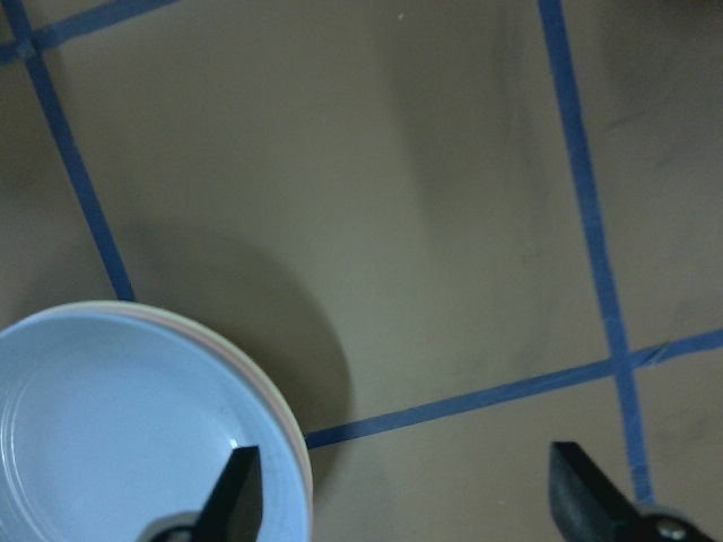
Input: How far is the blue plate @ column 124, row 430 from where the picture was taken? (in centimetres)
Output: 29
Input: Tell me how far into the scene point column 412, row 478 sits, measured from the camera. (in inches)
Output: 12
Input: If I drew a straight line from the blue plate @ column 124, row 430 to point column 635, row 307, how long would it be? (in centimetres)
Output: 28
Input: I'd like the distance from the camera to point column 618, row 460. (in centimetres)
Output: 29
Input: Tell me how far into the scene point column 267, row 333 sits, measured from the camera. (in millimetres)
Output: 281
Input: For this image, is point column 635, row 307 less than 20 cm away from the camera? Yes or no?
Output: no
